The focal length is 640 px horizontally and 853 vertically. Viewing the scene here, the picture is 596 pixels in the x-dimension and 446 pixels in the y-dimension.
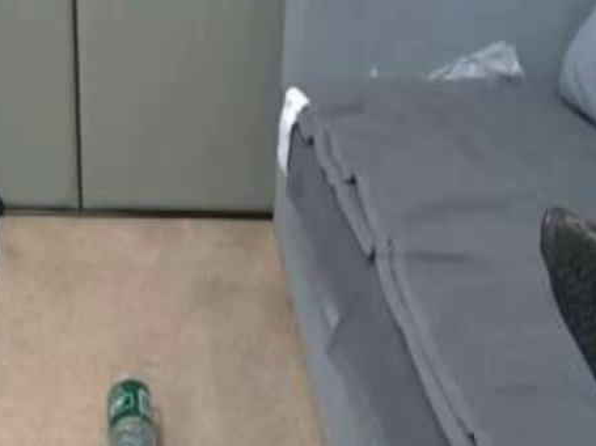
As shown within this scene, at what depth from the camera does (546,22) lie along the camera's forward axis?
109.1 centimetres

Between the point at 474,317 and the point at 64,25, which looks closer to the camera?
the point at 474,317

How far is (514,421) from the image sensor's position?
375mm

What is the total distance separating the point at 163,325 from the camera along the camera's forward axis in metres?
0.996

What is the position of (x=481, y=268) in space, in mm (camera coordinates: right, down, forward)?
(143, 28, 526)

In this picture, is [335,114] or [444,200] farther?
[335,114]

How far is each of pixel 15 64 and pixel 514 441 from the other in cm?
108.9

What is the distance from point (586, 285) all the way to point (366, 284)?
16.73 inches

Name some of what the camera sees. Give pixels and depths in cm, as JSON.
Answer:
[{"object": "bottle", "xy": [130, 430], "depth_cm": 73.1}]

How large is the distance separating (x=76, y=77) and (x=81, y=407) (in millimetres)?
563

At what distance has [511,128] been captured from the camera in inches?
33.43

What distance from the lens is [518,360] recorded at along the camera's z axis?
1.403 ft

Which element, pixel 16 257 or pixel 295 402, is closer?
pixel 295 402

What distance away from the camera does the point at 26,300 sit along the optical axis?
1007 millimetres

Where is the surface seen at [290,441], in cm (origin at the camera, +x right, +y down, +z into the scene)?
(-1.2, 21.1, 82.2)

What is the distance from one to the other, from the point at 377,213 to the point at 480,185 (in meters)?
0.142

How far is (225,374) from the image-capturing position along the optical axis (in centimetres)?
91.7

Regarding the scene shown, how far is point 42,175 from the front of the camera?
1.244 m
